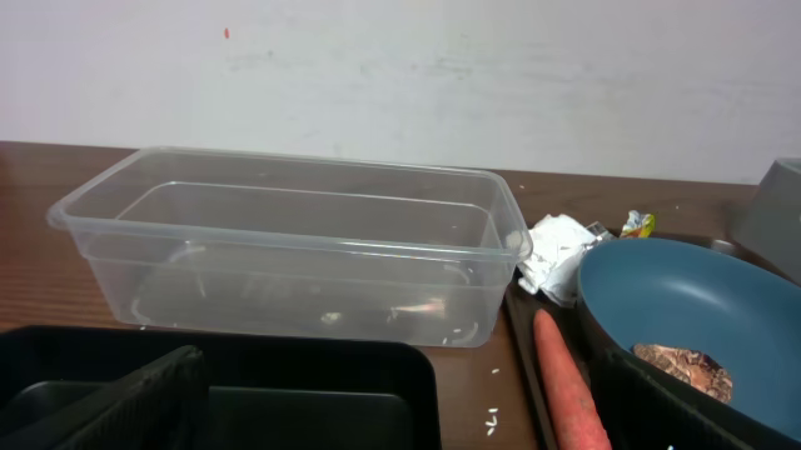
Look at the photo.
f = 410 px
The forward distance from the fingertips along the tool axis to the tub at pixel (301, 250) is 151 mm.
The side of the gripper that the tub is on is the left.
The left-right offset of the carrot with respect to the end effector is 107 mm right.
The remaining forward travel before the fingers are even with the carrot is 116 mm.
